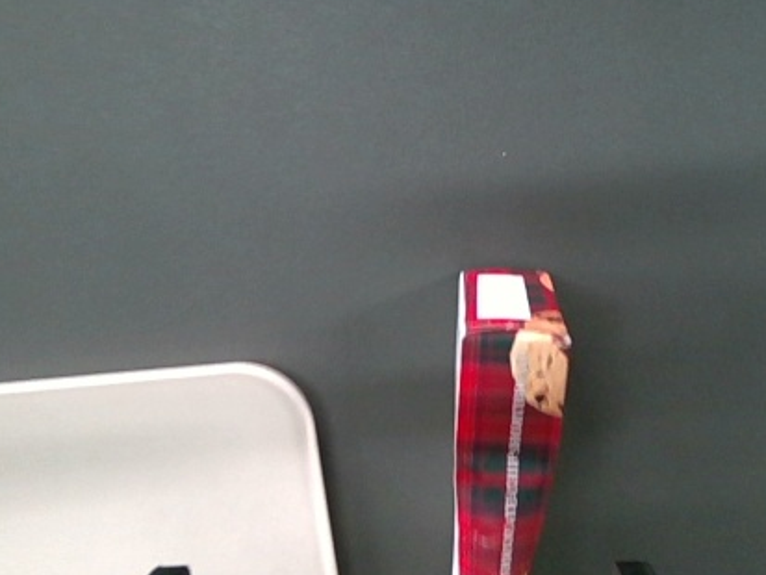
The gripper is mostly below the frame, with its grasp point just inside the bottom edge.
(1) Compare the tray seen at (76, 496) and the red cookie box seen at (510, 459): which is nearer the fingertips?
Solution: the red cookie box
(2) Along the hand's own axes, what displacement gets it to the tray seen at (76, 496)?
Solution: 6.7 inches left / 2.3 inches down / 7.2 inches forward
